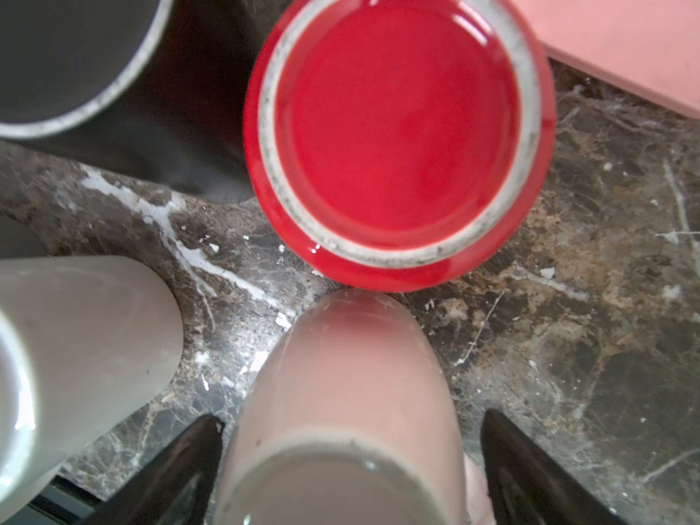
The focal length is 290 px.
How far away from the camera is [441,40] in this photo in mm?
73

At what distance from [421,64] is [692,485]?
0.775ft

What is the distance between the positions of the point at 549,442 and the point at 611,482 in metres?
0.037

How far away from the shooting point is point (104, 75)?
0.066 meters

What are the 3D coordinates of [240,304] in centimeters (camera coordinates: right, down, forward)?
(-6.2, 2.2, 16.6)

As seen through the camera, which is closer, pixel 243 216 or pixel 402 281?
pixel 402 281

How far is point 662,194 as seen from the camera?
14.8 cm

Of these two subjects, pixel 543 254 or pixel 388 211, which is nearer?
pixel 388 211

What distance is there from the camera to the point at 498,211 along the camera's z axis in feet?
0.236

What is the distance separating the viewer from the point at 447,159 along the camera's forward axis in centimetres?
7.4

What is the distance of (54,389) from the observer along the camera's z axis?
0.100 metres

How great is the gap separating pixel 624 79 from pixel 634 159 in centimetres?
3.7

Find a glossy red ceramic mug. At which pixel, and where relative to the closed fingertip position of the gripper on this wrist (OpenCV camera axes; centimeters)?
[400,136], offset (1.2, -8.0, -2.0)

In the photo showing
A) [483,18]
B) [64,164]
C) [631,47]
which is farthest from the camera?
[64,164]

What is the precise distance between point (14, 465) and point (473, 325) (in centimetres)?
18.7

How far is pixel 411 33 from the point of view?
7.3 cm

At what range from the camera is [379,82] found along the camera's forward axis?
7.5 centimetres

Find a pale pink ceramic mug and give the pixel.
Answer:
[341, 410]

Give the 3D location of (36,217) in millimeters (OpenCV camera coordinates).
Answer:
(-186, -25, 173)
